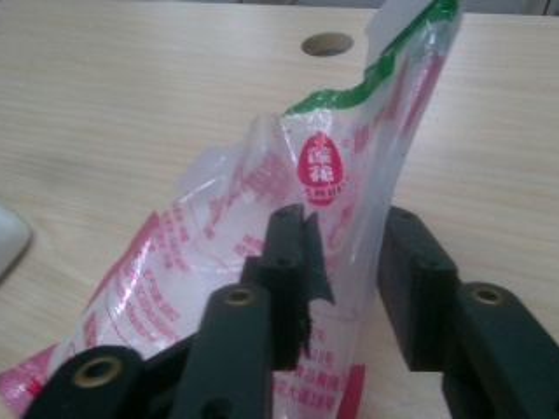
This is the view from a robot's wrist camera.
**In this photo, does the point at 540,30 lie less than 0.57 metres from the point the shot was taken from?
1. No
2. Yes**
2

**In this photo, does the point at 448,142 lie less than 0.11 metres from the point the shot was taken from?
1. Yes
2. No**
2

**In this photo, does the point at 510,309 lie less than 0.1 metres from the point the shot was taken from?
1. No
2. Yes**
2

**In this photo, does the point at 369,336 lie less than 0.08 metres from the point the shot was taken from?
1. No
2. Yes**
1

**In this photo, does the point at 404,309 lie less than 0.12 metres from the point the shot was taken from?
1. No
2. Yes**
2

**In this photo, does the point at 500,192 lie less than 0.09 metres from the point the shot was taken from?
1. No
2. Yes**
1

